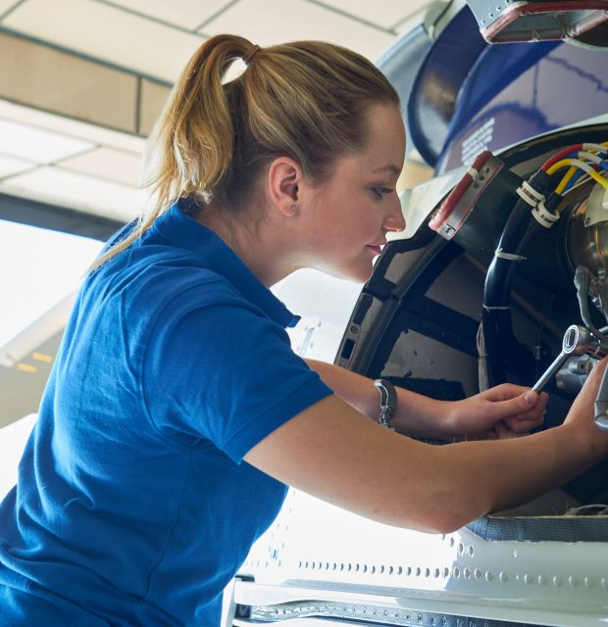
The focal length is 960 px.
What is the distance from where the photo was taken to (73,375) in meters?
1.00

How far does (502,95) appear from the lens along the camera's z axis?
1802mm

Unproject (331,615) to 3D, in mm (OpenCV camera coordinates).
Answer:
(40, 432, 1363)

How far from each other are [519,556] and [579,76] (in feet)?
2.90

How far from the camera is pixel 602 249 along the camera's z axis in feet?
4.32

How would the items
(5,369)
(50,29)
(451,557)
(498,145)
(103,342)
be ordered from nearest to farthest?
(103,342)
(451,557)
(498,145)
(50,29)
(5,369)

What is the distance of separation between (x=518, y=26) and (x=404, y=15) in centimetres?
343

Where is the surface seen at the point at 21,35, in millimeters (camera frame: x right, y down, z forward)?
(-1429, -1404, 4828)

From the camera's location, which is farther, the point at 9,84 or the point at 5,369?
the point at 5,369

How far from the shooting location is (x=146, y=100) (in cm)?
530

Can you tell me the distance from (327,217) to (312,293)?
28.0 inches

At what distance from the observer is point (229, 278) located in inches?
40.9

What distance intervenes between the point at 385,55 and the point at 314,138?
137 cm

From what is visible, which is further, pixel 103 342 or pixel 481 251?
pixel 481 251

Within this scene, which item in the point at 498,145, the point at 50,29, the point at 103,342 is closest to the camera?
the point at 103,342

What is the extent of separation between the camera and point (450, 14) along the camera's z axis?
2.08 m

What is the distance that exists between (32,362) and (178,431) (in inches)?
205

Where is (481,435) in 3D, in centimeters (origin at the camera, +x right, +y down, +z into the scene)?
(25, 17, 132)

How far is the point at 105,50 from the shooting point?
497 centimetres

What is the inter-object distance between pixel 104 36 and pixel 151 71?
0.49 m

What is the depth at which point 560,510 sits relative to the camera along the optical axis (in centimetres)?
135

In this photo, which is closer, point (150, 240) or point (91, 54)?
point (150, 240)

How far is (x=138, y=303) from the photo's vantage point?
90cm
